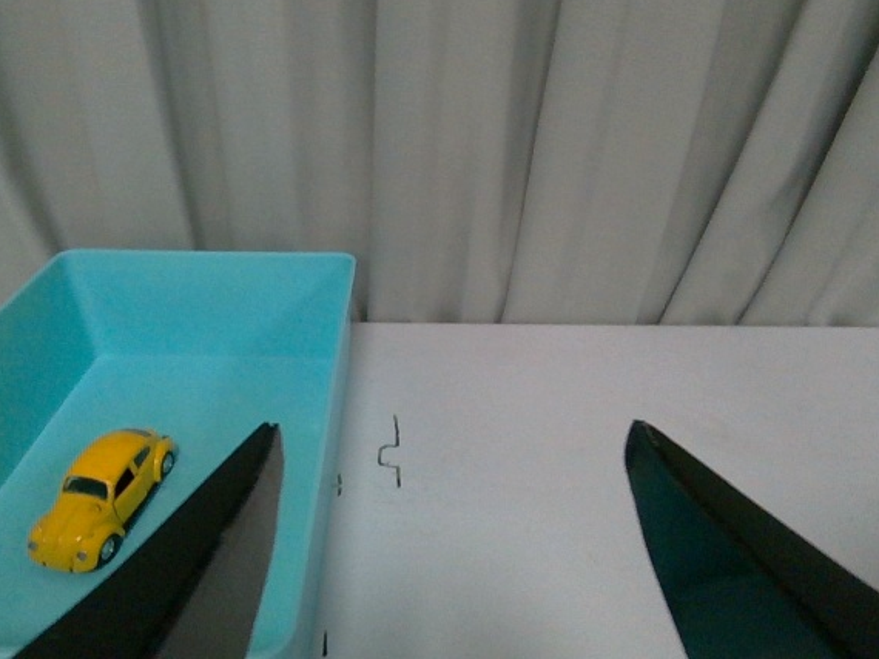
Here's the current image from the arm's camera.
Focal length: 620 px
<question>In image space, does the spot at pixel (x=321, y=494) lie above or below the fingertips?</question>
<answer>below</answer>
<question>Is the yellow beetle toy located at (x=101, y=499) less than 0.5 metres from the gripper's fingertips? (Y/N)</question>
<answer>Y</answer>
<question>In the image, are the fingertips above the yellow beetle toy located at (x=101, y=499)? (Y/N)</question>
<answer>Y</answer>
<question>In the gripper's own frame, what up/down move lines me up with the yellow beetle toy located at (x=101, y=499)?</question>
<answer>down by 0.214 metres</answer>
